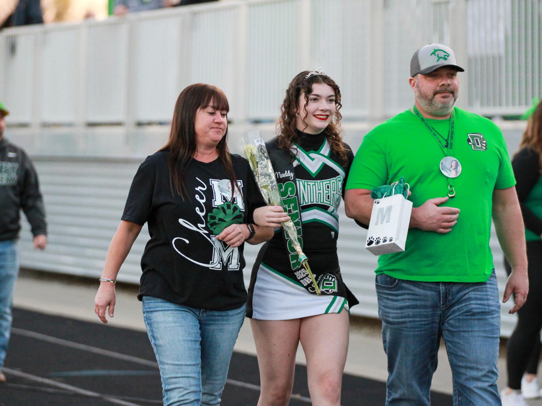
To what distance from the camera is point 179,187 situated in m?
7.88

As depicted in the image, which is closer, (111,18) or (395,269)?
(395,269)

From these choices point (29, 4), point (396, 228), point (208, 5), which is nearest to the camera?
point (396, 228)

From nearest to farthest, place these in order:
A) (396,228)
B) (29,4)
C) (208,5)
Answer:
1. (396,228)
2. (208,5)
3. (29,4)

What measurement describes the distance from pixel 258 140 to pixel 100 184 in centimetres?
1906

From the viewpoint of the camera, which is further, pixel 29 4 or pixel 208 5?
pixel 29 4

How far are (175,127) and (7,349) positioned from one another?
31.6 ft

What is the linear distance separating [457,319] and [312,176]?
3.78 ft

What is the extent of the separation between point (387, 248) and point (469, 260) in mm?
507

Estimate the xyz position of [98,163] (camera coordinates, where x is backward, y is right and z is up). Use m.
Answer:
(-27.25, -2.97, 0.67)

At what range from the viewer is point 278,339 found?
8.45 m

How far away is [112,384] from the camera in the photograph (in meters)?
14.3

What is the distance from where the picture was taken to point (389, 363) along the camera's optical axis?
26.9ft

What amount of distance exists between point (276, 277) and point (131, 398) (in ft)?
17.0

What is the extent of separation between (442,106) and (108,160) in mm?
19122

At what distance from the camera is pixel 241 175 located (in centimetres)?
836

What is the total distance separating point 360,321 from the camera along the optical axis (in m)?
20.4

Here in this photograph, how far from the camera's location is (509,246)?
8.36 meters

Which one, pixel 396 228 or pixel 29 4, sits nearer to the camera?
pixel 396 228

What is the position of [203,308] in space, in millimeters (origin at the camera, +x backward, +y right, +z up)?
(-7854, -335, -523)

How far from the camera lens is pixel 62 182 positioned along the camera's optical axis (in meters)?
28.8

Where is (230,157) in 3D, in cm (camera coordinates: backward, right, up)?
(-843, -22, 24)

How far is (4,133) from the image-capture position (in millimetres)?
31141
